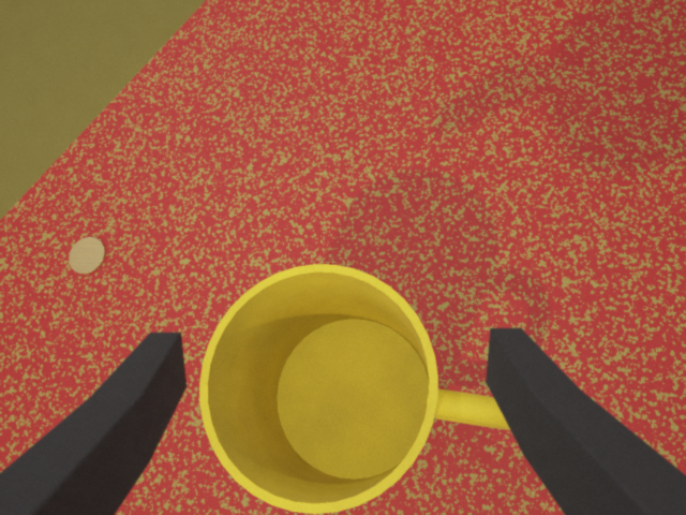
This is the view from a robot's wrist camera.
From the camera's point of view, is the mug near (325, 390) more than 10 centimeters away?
yep
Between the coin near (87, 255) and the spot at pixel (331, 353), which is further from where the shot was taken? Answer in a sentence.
The coin near (87, 255), it's more distant.
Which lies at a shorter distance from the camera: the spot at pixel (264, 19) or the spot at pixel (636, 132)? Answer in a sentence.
That's the spot at pixel (636, 132).
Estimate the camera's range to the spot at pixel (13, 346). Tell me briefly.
Roughly 32.4 centimeters from the viewpoint.
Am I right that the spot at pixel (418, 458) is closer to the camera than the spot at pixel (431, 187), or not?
yep
